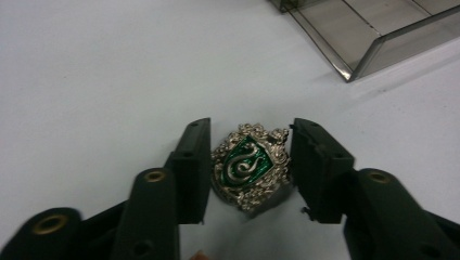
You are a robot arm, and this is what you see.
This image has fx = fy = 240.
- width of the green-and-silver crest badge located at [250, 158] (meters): 0.032
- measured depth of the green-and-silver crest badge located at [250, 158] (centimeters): 10.3
